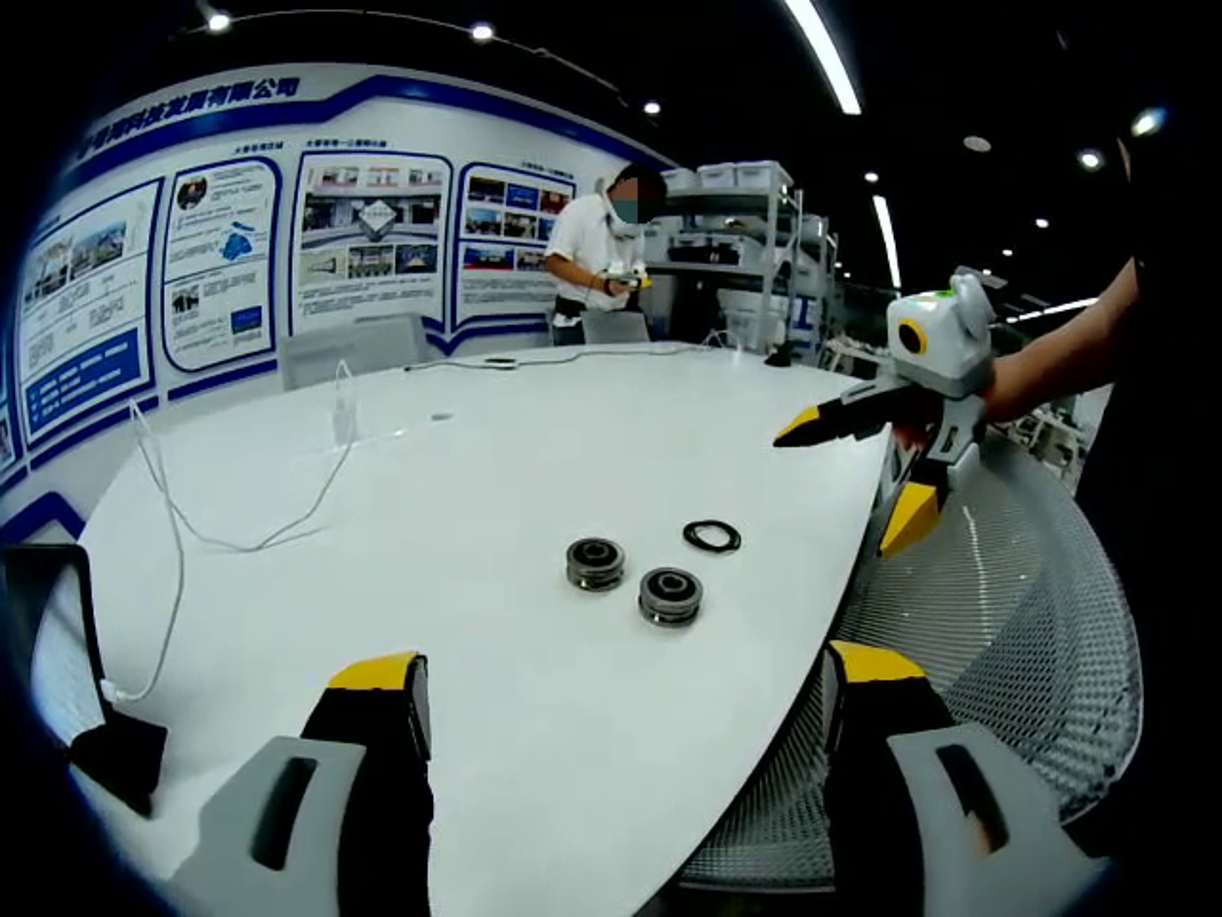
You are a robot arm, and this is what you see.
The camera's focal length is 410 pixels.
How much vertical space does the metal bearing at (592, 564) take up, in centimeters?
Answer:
It stands 2.0 cm high.
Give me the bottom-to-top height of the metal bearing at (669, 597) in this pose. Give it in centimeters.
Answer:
It's 2.1 cm tall.
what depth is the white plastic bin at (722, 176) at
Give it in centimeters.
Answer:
The depth is 217.5 cm.
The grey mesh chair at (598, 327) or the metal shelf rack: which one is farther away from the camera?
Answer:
The metal shelf rack, I'd say.
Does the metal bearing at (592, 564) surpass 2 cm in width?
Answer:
Yes.
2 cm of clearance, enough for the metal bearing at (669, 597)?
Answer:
No.
